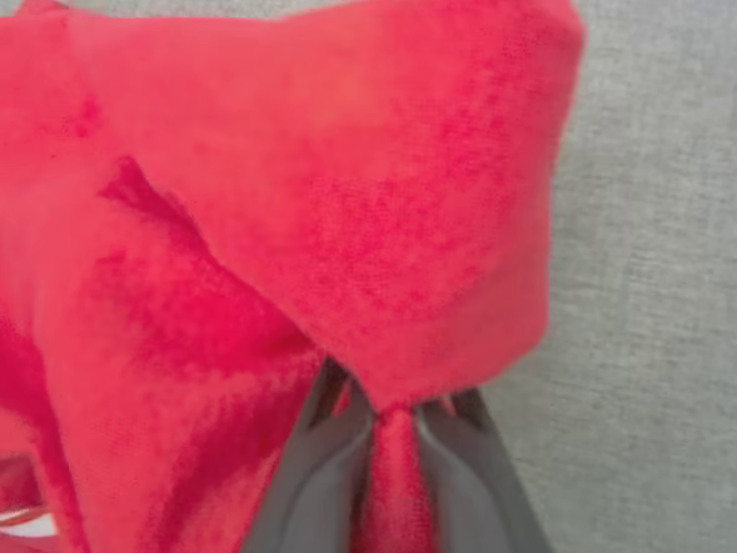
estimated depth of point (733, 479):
0.153 m
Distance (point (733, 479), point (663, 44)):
0.125 m
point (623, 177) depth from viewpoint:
0.173 m
